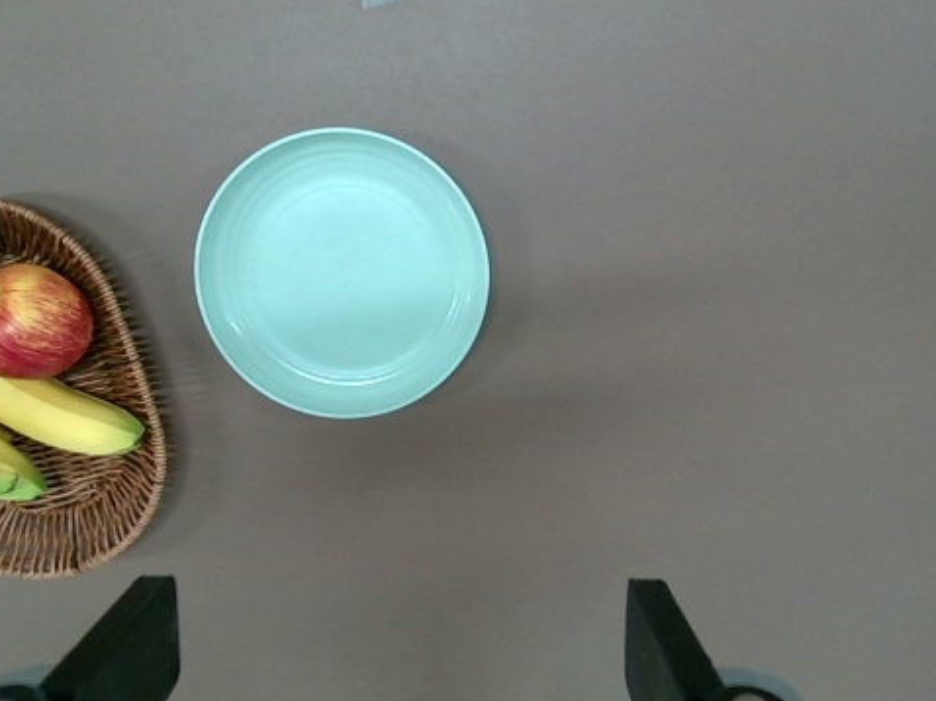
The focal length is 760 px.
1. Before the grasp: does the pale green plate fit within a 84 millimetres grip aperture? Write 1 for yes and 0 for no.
0
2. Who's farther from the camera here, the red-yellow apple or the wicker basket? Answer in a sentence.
Between the red-yellow apple and the wicker basket, the one lying at greater depth is the wicker basket.
